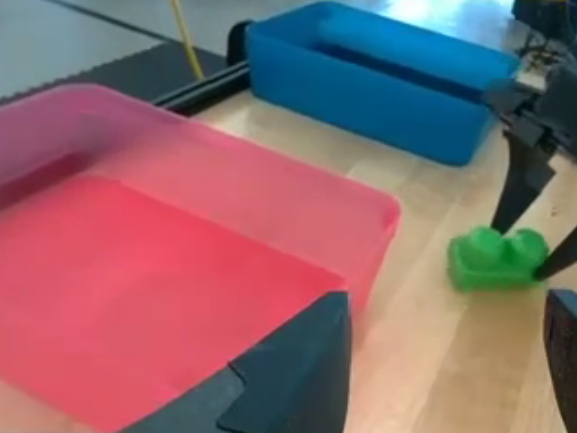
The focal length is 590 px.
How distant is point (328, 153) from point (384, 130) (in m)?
0.06

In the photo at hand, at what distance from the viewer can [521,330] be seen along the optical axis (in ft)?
1.20

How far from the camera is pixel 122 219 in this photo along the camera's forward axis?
430 millimetres

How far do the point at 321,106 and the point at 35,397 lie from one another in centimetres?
37.3

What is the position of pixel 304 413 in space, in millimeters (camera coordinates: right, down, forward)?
(2, 26, 77)

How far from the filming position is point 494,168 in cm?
55.0

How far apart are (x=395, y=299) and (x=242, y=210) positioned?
0.12m

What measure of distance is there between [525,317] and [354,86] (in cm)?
27.5

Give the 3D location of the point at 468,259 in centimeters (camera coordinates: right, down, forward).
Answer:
(12.4, 2.9, 39.1)

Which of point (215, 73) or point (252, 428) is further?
point (215, 73)

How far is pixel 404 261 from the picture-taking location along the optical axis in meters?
0.42

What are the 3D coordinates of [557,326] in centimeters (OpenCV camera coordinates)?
(4.4, 1.8, 9.0)

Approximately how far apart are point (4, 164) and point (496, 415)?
13.47 inches

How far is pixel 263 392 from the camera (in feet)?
0.23

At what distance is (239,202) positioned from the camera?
41.9cm

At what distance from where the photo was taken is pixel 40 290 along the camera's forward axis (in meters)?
0.37

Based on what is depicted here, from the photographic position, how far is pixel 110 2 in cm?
346.5

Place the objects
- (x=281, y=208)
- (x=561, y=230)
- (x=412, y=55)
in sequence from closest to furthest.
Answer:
(x=281, y=208)
(x=561, y=230)
(x=412, y=55)

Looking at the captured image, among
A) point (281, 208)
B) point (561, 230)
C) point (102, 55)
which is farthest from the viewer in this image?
point (102, 55)

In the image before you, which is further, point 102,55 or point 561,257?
point 102,55

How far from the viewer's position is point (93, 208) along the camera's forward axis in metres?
0.44

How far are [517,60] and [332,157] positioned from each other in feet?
0.87

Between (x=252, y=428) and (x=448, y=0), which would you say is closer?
(x=252, y=428)
